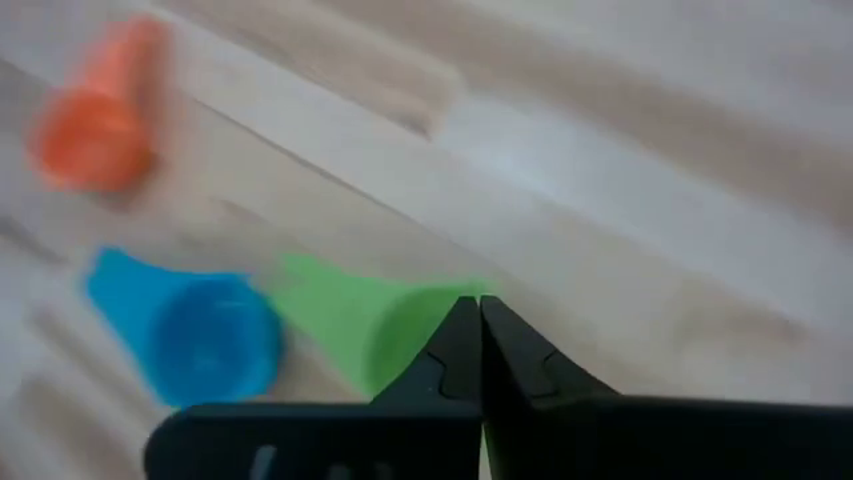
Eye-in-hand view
Of the green cup seen at [371, 319] and the light blue cup seen at [196, 326], how many sit further left in the photo than the light blue cup seen at [196, 326]: none or one?

None.

Printed on a clear overhead transparency and flipped over, which side of the light blue cup seen at [196, 326] would the green cup seen at [371, 319] show up on, left or right?

Left.

